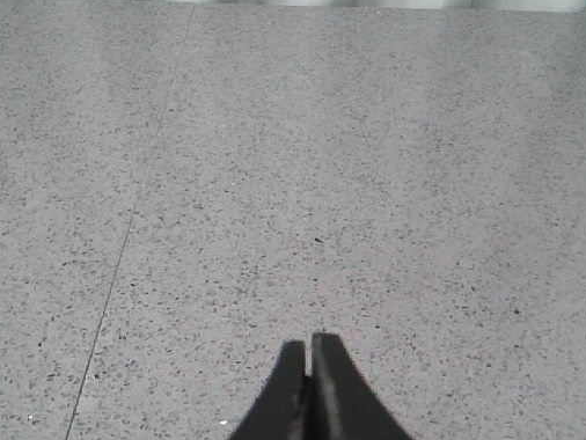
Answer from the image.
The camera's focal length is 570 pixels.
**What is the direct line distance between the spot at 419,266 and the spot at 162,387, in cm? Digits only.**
16.8

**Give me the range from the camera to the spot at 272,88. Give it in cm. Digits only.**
50.8

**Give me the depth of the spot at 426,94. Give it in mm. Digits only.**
507

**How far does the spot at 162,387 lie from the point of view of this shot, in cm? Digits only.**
29.1

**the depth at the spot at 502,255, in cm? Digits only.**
36.5

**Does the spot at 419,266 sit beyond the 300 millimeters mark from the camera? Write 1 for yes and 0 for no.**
1

